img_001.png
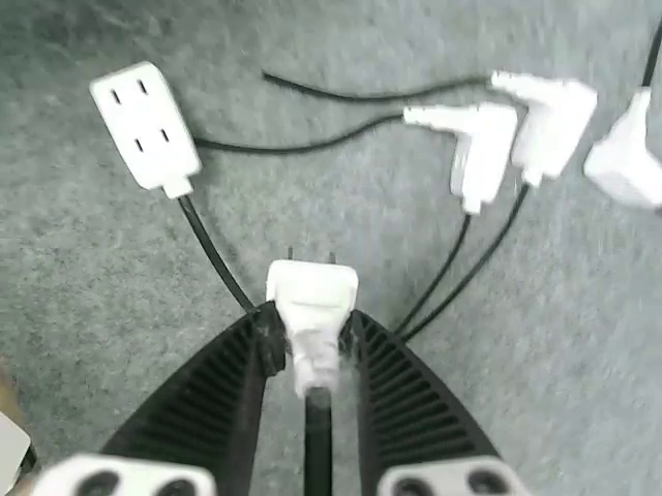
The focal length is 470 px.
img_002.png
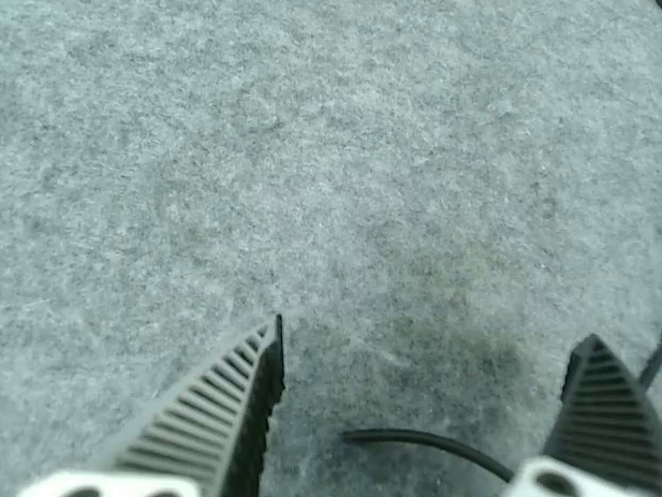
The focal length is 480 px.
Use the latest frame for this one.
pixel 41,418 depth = 13.8 centimetres
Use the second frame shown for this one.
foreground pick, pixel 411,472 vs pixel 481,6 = pixel 411,472
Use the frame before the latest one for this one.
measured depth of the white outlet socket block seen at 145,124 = 20.0 centimetres
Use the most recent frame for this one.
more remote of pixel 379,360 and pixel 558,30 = pixel 558,30
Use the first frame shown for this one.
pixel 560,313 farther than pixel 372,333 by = 19.5 centimetres
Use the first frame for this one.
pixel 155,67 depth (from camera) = 19.8 centimetres
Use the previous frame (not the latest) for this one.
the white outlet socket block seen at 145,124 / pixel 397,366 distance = 15.7 centimetres
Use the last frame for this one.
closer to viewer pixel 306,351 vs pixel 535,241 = pixel 306,351
